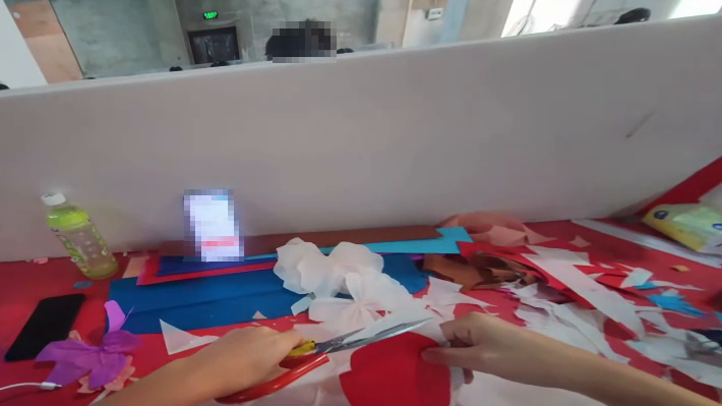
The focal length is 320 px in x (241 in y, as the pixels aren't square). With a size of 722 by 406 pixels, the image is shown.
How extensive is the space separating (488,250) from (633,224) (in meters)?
0.345

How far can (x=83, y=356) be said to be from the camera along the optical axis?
290 millimetres

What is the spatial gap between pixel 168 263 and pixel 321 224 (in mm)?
289

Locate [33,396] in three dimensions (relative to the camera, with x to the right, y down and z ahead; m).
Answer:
(-0.371, 0.299, 0.233)

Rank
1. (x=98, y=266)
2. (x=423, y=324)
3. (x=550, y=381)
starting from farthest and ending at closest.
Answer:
(x=98, y=266) → (x=423, y=324) → (x=550, y=381)

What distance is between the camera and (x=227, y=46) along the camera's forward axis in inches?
208.50

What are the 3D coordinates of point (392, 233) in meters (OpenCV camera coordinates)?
(0.051, 0.074, 0.622)

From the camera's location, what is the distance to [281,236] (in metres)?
0.545

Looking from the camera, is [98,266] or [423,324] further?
[98,266]

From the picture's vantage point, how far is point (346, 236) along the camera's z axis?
578mm

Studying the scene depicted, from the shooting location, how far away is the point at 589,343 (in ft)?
1.516

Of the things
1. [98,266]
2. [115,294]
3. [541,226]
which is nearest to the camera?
[115,294]

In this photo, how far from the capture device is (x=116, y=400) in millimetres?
156

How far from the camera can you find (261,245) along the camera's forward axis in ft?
1.726

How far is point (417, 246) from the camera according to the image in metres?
0.597

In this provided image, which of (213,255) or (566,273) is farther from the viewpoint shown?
(566,273)

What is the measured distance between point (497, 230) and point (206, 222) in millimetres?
501

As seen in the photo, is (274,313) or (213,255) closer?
(274,313)

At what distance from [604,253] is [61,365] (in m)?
0.867

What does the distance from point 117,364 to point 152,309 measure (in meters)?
0.114

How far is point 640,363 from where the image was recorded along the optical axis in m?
0.446

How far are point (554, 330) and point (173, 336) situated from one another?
0.491 m

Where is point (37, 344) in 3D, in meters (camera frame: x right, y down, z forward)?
(-0.437, 0.257, 0.295)
